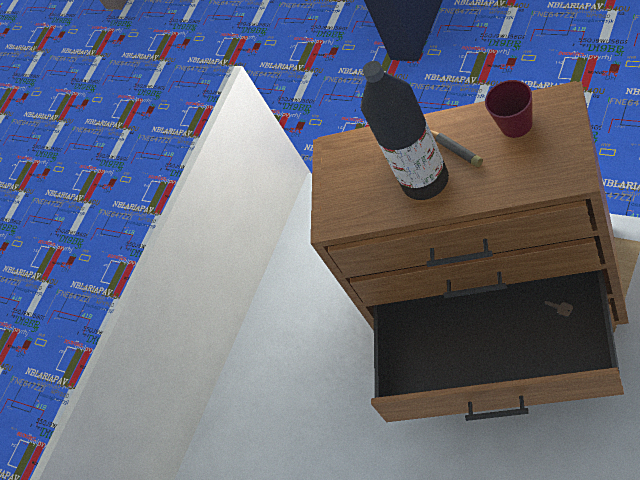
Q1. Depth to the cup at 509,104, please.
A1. 1.70 metres.

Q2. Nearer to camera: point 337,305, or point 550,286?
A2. Point 550,286.

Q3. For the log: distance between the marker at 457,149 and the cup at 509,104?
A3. 0.12 metres.

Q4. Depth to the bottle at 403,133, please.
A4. 1.53 metres.

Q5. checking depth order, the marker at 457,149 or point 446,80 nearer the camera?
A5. The marker at 457,149.

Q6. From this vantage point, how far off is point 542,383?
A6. 1.72 metres.

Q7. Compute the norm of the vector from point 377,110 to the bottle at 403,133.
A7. 0.06 metres.

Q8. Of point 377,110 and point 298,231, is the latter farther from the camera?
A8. Yes.

